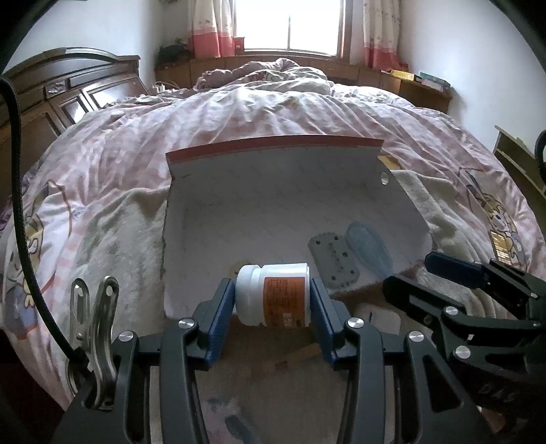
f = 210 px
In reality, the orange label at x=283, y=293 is 2 cm wide.
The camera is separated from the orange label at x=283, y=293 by 11 cm.
